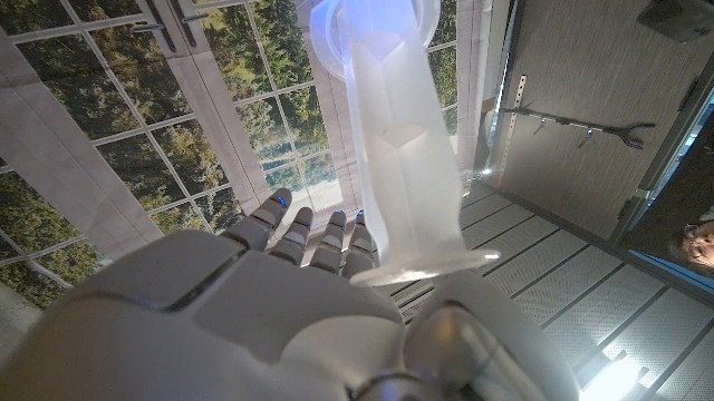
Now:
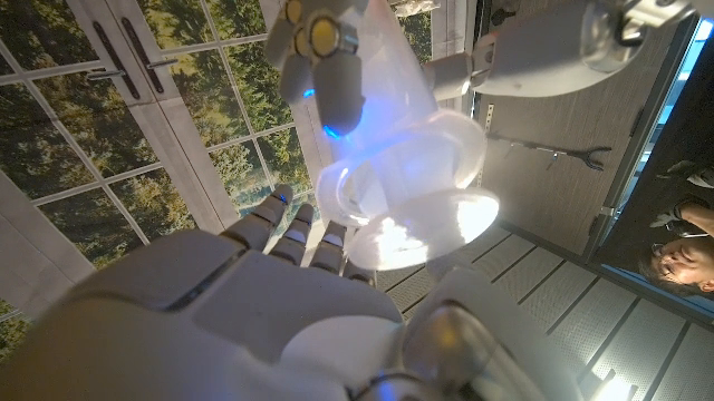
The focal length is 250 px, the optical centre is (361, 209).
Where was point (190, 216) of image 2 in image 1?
[219, 166]
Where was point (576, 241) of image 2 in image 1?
[603, 224]
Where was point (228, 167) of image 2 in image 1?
[252, 122]
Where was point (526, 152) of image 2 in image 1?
[557, 128]
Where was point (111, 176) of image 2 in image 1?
[152, 123]
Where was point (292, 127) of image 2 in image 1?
[312, 86]
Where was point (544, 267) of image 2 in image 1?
[565, 251]
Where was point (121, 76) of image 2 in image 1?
[159, 29]
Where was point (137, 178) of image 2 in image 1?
[174, 127]
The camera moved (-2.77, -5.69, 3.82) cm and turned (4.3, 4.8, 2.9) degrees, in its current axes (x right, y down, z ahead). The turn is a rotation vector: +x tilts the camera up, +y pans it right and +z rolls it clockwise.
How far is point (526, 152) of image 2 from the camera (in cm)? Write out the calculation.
Same point in image 1: (557, 128)
Lens distortion: small
Without the rotation = (557, 128) rotated by (-4.3, -4.8, -2.9) degrees = (518, 144)
Disparity in x = 518 - 526 = -8 px, too small to triangulate
Depth ≈ 184.7 cm
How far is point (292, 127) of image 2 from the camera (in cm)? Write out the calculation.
Same point in image 1: (312, 86)
Lens distortion: small, but non-square pixels can throw off triangulation
Depth ≈ 70.4 cm
